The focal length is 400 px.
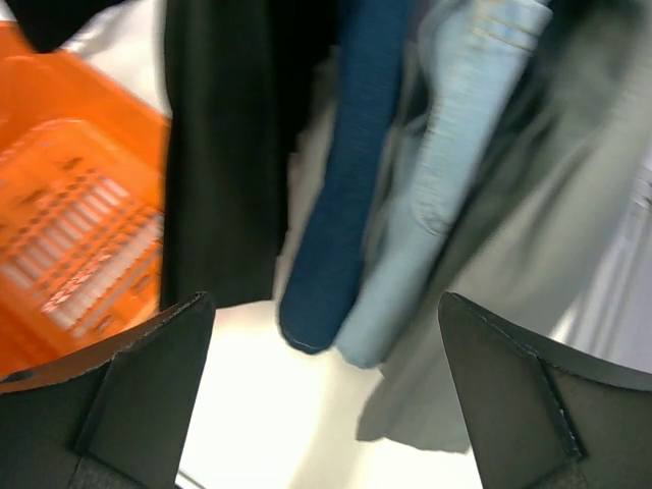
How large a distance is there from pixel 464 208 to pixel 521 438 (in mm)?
176

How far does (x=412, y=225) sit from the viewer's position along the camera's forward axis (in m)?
0.234

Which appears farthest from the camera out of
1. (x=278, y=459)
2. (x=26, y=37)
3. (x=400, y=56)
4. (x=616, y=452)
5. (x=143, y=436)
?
(x=278, y=459)

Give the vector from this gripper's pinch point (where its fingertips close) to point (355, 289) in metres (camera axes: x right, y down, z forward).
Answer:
(0.021, 0.012, 0.159)

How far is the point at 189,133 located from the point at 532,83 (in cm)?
19.2

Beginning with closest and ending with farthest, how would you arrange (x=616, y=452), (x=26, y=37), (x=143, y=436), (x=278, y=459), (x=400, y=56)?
(x=616, y=452) < (x=143, y=436) < (x=400, y=56) < (x=26, y=37) < (x=278, y=459)

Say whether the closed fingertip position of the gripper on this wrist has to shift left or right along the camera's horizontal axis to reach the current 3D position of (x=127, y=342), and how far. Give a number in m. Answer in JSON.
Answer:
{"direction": "left", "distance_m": 0.047}

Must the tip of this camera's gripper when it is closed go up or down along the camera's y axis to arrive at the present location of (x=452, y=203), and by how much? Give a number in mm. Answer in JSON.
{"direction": "up", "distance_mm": 44}

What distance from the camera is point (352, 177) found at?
233 mm

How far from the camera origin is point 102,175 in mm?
542

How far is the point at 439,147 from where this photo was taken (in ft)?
0.666

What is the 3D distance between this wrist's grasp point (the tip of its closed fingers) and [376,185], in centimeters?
10.8

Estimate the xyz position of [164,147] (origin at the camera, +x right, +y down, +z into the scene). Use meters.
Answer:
(-0.100, -0.062, 0.240)

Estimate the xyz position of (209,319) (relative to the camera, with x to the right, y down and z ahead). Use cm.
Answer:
(-4.4, 2.6, 14.7)

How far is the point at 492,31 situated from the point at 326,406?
42.6 centimetres

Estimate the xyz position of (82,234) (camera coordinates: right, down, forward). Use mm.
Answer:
(-323, -18, 515)

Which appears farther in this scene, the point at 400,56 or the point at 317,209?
the point at 317,209

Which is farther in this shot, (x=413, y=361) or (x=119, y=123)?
(x=119, y=123)

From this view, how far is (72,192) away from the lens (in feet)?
1.743

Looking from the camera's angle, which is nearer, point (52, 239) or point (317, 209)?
point (317, 209)

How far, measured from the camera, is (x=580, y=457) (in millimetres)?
67

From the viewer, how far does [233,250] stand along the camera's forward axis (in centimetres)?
28.3

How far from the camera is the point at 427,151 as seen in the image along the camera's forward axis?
0.207 meters

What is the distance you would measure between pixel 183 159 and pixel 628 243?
659 millimetres

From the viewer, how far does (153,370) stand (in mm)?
99

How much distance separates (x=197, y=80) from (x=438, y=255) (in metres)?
0.172

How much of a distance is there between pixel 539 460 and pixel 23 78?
2.087ft
